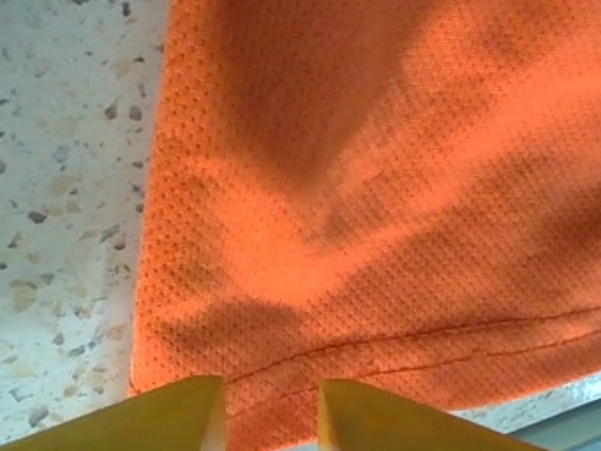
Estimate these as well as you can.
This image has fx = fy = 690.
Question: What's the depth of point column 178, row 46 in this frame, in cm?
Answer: 8.4 cm

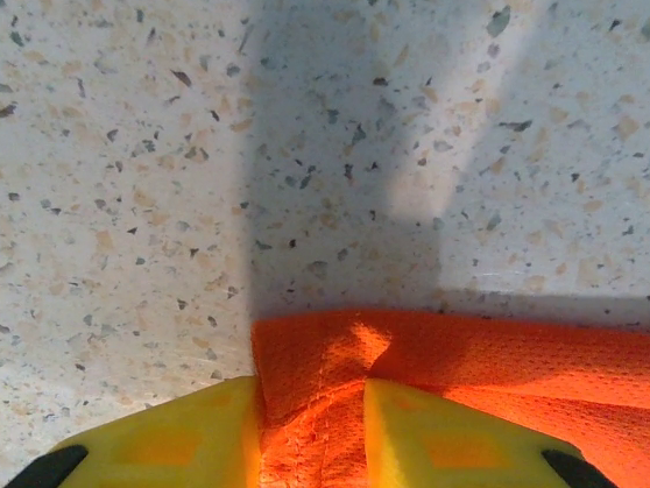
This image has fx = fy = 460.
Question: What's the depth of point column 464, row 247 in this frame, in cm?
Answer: 8.3 cm

